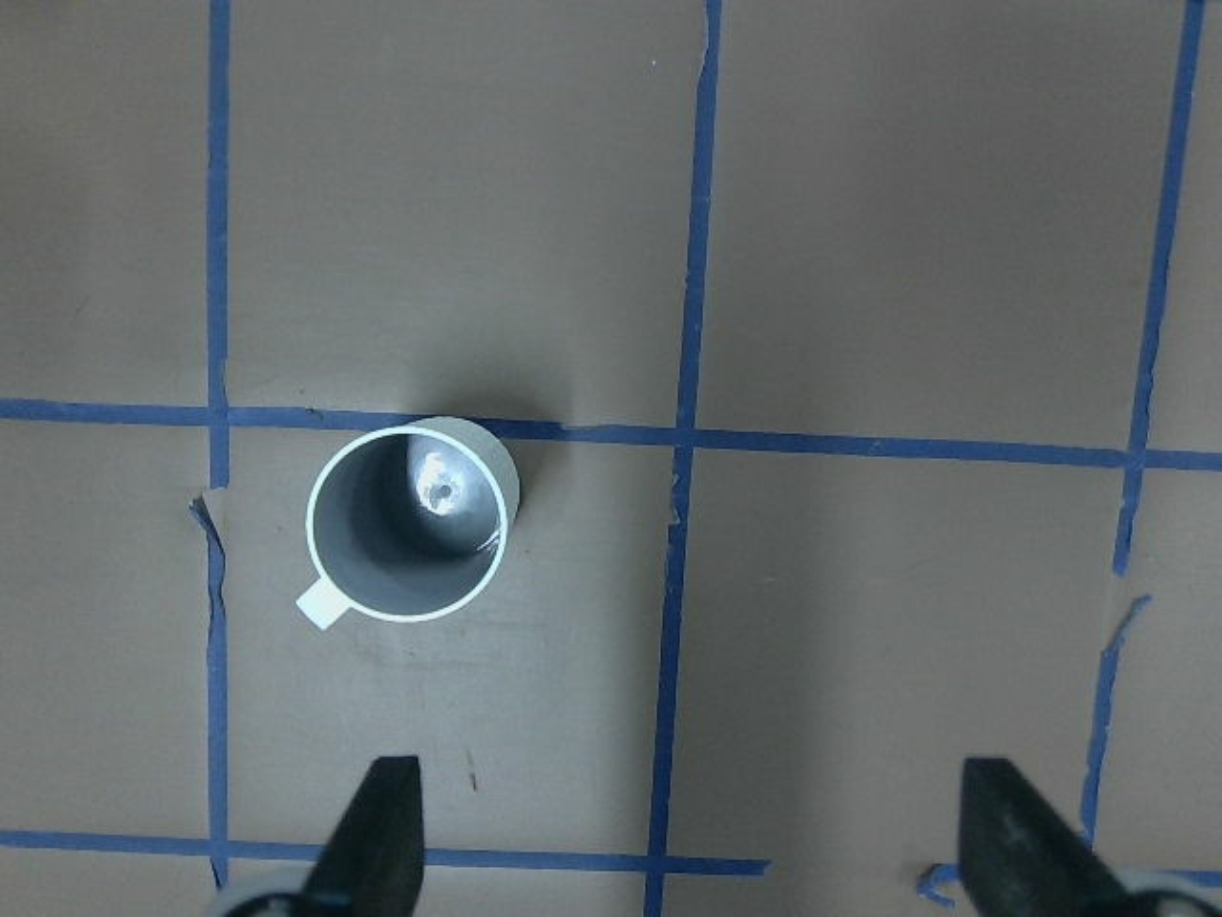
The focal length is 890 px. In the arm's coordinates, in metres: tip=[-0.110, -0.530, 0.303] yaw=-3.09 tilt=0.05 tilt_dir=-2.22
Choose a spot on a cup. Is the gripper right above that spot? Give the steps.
Cup: pixel (413, 505)
Going straight down, the gripper lands at: (626, 526)
Error right in the picture ≈ -0.111 m
Error up in the picture ≈ 0.014 m
Picture right, in the arm's axes = (cos(yaw), sin(yaw)) = (cos(-3.09), sin(-3.09)) = (-0.999, -0.052)
Picture up, in the arm's axes = (-sin(yaw), cos(yaw)) = (0.052, -0.999)
Move = error right · picture right + error up · picture up = -0.111 · (-0.999, -0.052) + 0.014 · (0.052, -0.999) = (0.112, -0.008) m
Goal = tip + move = (-0.110, -0.530) + (0.112, -0.008) = (0.002, -0.538) m
Length of the move = √(0.112² + (-0.008)²) = 0.112 m
Lined up (within 0.02 m)? 0.112 ≥ 0.02, so no
